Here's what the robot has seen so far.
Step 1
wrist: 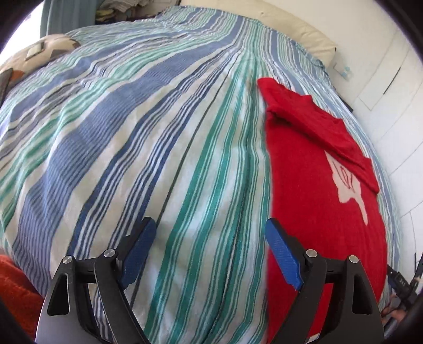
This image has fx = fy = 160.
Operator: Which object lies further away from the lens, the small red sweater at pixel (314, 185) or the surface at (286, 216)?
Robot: Looks like the small red sweater at pixel (314, 185).
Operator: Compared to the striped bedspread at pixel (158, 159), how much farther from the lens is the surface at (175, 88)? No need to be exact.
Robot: The surface at (175, 88) is 7cm farther back.
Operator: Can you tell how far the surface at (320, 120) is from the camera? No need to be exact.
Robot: Close to 29cm.
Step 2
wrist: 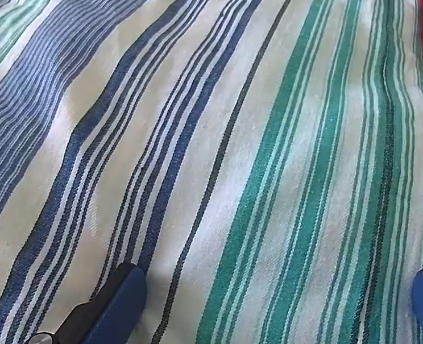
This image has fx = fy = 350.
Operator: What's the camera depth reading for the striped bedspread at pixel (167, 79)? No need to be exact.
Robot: 14cm.
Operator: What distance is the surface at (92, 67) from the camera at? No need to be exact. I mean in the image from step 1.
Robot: I'd say 20cm.
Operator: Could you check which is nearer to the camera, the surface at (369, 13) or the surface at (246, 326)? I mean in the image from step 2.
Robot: It looks like the surface at (246, 326) is nearer.
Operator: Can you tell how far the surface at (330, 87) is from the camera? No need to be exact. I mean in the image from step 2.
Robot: Around 14cm.
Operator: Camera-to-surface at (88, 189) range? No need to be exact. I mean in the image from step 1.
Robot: Roughly 10cm.
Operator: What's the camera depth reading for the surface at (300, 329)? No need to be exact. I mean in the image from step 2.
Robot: About 9cm from the camera.
